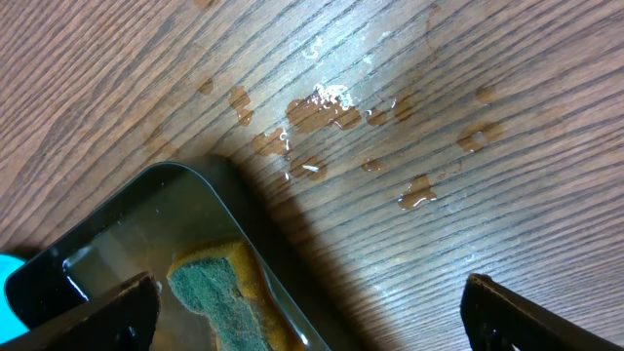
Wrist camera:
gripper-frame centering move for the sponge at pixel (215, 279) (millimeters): left by 53; down by 57
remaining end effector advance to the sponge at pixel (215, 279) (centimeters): 7
